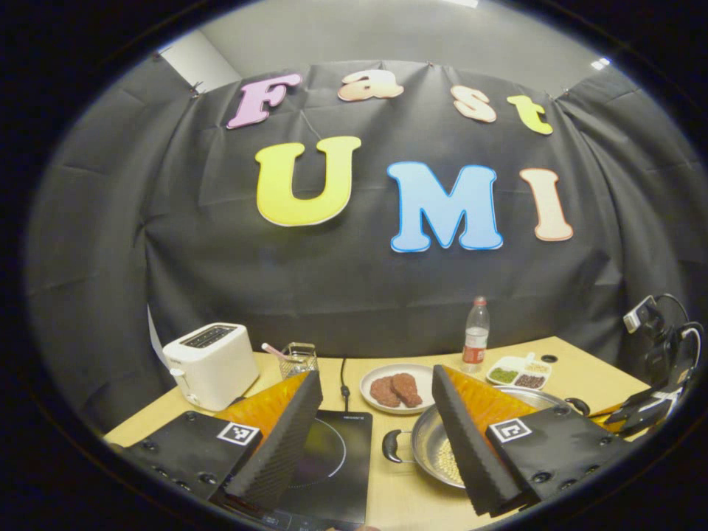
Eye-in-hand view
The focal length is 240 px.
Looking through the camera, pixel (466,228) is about 67.6 centimeters away.
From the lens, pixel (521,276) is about 64.3 centimeters away.
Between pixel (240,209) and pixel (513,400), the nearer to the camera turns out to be pixel (513,400).
